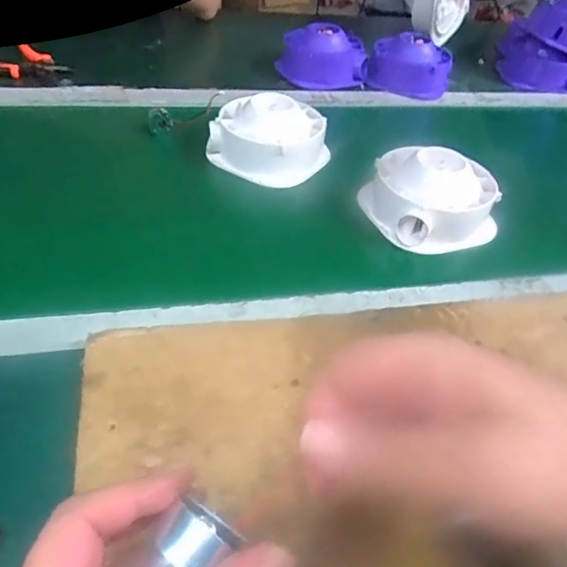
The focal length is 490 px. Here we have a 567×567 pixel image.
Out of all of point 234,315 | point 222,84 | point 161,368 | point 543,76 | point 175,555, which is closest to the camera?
point 175,555

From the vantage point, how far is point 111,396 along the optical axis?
335 millimetres

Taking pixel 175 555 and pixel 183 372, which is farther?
pixel 183 372

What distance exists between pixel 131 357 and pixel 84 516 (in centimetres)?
17.9

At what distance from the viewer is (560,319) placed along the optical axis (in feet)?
1.463

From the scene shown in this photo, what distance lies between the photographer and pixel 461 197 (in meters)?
0.519

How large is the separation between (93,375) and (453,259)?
921 millimetres

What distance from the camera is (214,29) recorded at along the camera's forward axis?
3.198 feet

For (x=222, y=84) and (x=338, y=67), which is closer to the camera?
(x=338, y=67)

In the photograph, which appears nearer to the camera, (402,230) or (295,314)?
(295,314)

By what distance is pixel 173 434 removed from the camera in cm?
32.3

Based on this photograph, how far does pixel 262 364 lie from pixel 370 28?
142.1 centimetres

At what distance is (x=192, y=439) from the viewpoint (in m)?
0.322

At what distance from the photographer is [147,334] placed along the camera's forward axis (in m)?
0.374

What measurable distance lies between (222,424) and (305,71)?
631 millimetres

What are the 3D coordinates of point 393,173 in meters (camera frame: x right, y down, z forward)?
(0.118, -0.118, 0.528)

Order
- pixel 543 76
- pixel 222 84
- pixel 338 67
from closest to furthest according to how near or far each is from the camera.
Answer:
pixel 338 67
pixel 543 76
pixel 222 84

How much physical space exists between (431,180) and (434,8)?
0.588 m

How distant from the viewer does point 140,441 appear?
12.43 inches

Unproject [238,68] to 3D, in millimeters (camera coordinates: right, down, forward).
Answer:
(-92, -441, 1012)

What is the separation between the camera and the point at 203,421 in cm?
33.2

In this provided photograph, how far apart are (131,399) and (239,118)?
38.1cm

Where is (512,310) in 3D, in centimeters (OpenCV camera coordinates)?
(20.9, 2.5, 45.1)
